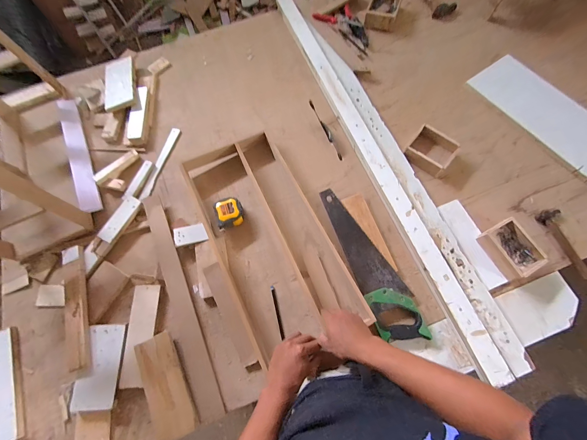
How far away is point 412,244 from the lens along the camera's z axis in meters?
0.680

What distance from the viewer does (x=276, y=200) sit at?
757mm

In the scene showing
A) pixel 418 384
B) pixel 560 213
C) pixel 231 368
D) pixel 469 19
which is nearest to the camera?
pixel 418 384

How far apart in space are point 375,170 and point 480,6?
80.3cm

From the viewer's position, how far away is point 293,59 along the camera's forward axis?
0.919m

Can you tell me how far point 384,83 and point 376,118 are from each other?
0.526 ft

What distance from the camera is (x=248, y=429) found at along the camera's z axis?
1.452 feet

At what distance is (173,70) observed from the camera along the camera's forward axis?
3.041 feet

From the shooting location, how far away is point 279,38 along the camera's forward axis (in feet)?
3.151

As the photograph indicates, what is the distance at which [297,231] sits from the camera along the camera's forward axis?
2.390 feet

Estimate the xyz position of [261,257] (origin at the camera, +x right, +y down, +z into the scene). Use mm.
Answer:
(-88, 104, 722)

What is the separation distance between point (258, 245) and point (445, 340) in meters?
0.521

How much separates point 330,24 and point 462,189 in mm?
741

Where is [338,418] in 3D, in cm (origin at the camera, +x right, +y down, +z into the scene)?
(6.5, 28.5, 37.7)

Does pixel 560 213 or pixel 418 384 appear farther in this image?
pixel 560 213

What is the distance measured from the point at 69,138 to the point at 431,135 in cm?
110.3

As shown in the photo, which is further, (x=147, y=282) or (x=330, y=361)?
(x=147, y=282)

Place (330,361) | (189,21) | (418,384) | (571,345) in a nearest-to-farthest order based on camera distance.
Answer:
(418,384), (330,361), (571,345), (189,21)

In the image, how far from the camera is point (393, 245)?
703mm

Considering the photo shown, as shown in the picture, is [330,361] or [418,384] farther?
[330,361]

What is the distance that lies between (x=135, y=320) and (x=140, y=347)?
0.070 metres

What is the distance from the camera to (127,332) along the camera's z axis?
649mm

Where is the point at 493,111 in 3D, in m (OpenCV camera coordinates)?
(0.622, -0.337, 0.816)
